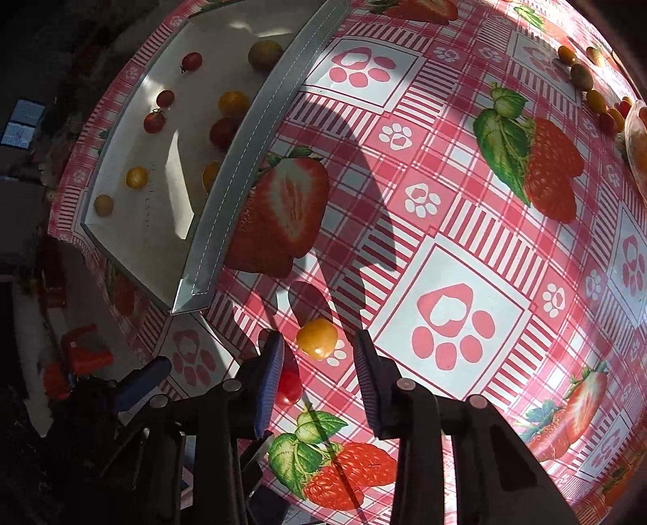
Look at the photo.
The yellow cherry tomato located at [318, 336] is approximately 0.8 inches in width.
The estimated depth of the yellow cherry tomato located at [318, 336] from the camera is 4.9 inches.
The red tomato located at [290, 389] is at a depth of 5.0 inches.
